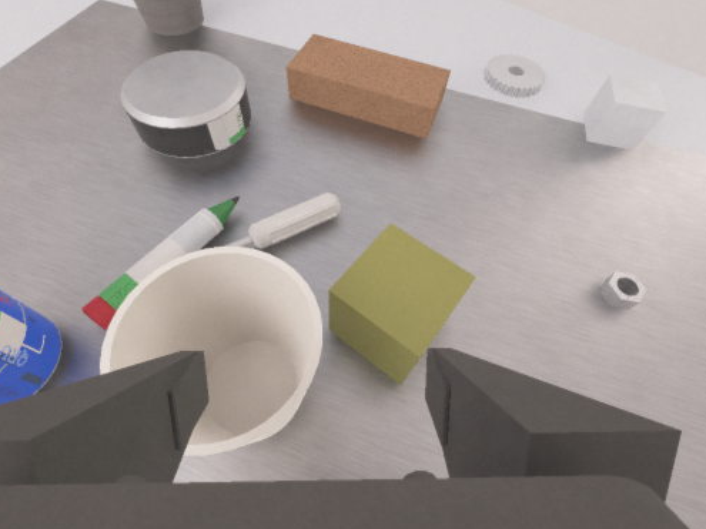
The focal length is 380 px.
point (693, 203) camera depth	283 mm
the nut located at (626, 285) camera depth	239 mm
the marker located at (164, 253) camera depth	219 mm
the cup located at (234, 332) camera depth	198 mm
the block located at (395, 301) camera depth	175 mm
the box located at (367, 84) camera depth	288 mm
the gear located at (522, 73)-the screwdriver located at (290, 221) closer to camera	The screwdriver
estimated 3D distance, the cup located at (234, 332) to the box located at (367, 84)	205 mm
